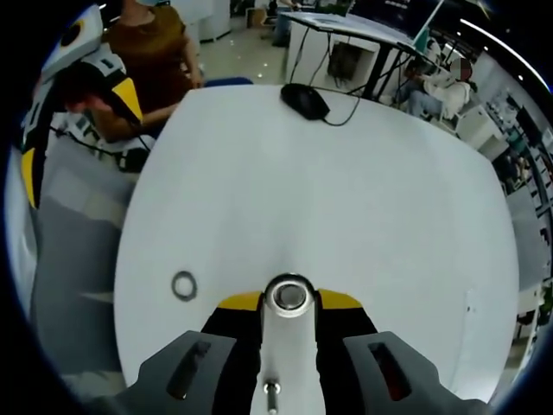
[INFO] distant one of pixel (151,228), pixel (369,196): pixel (369,196)
[INFO] pixel (161,194) z-depth (inches): 8.7
[INFO] pixel (181,175) distance from lens (inches): 9.2
[INFO] est. distance pixel (320,156) to pixel (262,125) (inches): 4.3
[INFO] closer: pixel (262,125) or pixel (362,69): pixel (262,125)
[INFO] true distance pixel (161,194) to pixel (181,175) (inches): 1.6
[INFO] pixel (320,156) z distance from camera (inches): 10.3
[INFO] spatial distance pixel (151,228) to pixel (362,69) (inches): 89.7
